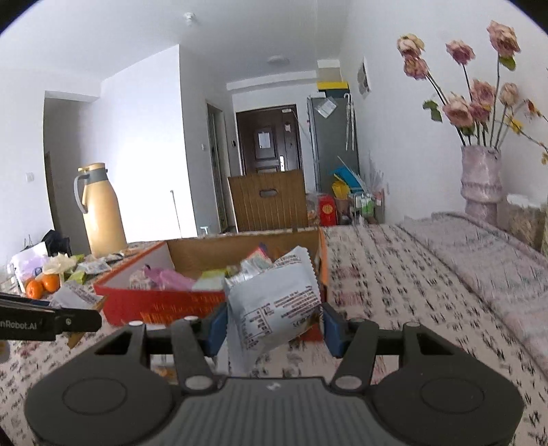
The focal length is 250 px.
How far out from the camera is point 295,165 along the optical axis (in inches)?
181.91

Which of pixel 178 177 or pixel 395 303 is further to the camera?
pixel 178 177

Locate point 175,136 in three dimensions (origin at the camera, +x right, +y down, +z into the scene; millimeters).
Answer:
(-1152, -1280, 2580)

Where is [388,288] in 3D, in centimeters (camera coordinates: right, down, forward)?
(17.2, 6.1, 35.8)

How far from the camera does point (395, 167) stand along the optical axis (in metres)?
1.573

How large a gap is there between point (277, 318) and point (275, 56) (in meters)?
4.124

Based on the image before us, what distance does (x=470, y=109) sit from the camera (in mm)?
357

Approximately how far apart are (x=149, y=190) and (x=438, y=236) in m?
3.072

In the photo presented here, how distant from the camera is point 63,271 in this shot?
47.7 cm

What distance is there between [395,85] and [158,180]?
265.3 cm

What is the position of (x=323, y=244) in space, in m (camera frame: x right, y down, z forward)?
(0.070, -0.005, 0.366)

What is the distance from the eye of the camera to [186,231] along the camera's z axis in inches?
115.57

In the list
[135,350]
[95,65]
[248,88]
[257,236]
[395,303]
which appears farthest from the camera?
[248,88]

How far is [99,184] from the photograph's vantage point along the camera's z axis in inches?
25.96

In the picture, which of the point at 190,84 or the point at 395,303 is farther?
the point at 190,84

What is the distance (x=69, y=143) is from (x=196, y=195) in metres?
2.419

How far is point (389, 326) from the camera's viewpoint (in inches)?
10.71

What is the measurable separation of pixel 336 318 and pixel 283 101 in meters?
4.930

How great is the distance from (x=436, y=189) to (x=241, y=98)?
4374mm

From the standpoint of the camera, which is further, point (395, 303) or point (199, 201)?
point (199, 201)

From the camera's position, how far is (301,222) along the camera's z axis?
51.52 inches

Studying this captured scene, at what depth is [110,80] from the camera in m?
2.378

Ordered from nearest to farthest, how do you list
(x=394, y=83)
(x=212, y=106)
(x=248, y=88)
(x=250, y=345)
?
(x=250, y=345) < (x=394, y=83) < (x=212, y=106) < (x=248, y=88)
